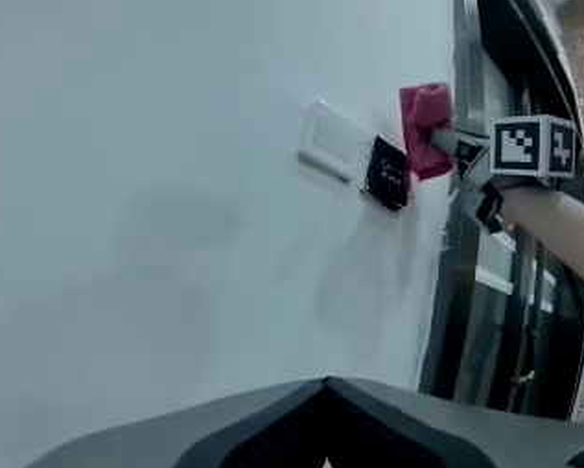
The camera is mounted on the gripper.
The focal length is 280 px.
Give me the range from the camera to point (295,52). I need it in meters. It's roughly 0.33 meters from the lens.
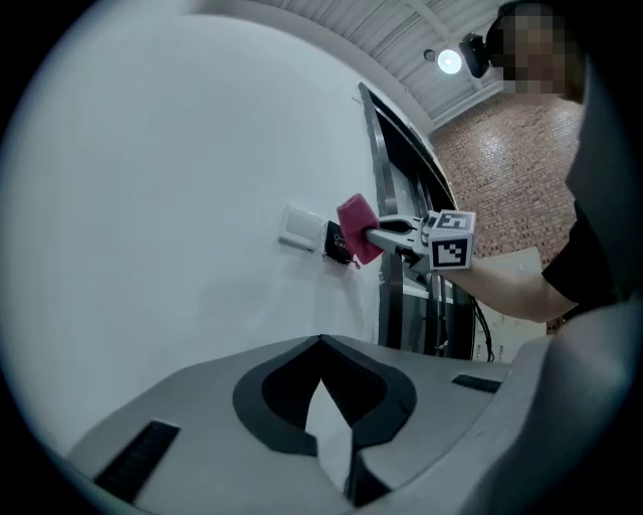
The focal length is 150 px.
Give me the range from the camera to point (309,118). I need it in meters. It's roughly 0.44 meters from the lens.
